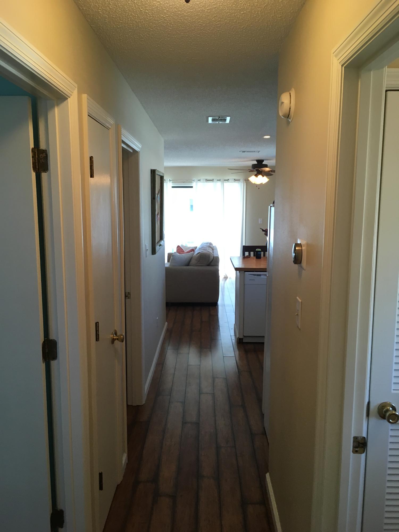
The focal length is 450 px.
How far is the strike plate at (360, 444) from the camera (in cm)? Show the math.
Endpoints: (359, 436), (359, 454)
True size ≈ 5.6 cm
Size in the image = 454 - 436 = 18 px
Distance from the camera = focal length * true size / size in the image = 450 * 5.6 / 18 = 140.0 cm
